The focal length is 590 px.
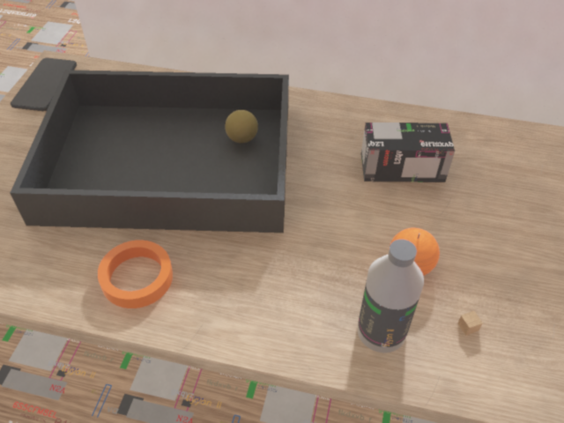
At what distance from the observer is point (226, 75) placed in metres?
1.050

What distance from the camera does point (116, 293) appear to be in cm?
81.0

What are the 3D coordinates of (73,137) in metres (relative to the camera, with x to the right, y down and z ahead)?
(-0.369, -0.132, 1.048)

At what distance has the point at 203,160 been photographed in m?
1.011

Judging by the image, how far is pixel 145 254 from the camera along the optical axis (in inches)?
34.40

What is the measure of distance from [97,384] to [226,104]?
786 millimetres

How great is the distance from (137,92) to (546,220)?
2.389 ft

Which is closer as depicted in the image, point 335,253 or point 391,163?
point 335,253

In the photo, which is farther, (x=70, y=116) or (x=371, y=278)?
(x=70, y=116)

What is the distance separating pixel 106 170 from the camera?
0.994m

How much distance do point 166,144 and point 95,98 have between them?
7.03 inches

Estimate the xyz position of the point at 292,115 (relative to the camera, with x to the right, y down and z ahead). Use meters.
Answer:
(0.019, -0.176, 1.094)

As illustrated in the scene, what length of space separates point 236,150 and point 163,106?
0.182 metres

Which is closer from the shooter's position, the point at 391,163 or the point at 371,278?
the point at 371,278

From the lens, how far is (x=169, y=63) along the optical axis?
1398 mm

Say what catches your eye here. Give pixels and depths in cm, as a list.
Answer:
- bottle (390,298): 68.7 cm
- box (406,152): 93.2 cm
- block (470,322): 78.8 cm

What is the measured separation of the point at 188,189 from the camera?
967 mm

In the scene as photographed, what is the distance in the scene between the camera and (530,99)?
124.9 centimetres
